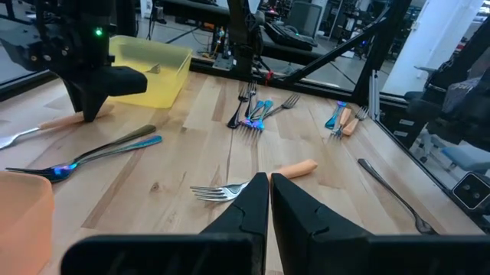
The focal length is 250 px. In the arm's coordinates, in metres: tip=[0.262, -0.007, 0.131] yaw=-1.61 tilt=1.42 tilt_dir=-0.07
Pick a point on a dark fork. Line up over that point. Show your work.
Dark fork: at (233, 123)
Going straight down, the gripper lands: below the image
Error right in the image ≈ -0.011 m
Error up in the image ≈ 0.342 m
Image right, in the arm's axes = (cos(yaw), sin(yaw)) = (cos(-1.61), sin(-1.61)) = (-0.039, -0.999)
Image up, in the arm's axes = (-sin(yaw), cos(yaw)) = (0.999, -0.039)
Move = error right * image right + error up * image up = -0.011 * (-0.039, -0.999) + 0.342 * (0.999, -0.039) = (0.342, -0.002) m
Target = tip + move = (0.262, -0.007) + (0.342, -0.002) = (0.604, -0.009) m
Length of the move = sqrt(0.342^2 + (-0.002)^2) = 0.342 m
Already lined up (within 0.02 m)? 0.342 >= 0.02, so no
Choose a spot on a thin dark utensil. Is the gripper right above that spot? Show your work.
Thin dark utensil: at (423, 225)
Going straight down, the gripper lands: below the image
Error right in the image ≈ 0.256 m
Error up in the image ≈ 0.146 m
Image right, in the arm's axes = (cos(yaw), sin(yaw)) = (cos(-1.61), sin(-1.61)) = (-0.039, -0.999)
Image up, in the arm's axes = (-sin(yaw), cos(yaw)) = (0.999, -0.039)
Move = error right * image right + error up * image up = 0.256 * (-0.039, -0.999) + 0.146 * (0.999, -0.039) = (0.136, -0.261) m
Target = tip + move = (0.262, -0.007) + (0.136, -0.261) = (0.398, -0.268) m
Length of the move = sqrt(0.136^2 + (-0.261)^2) = 0.294 m
Lined up (within 0.02 m)? 0.294 >= 0.02, so no
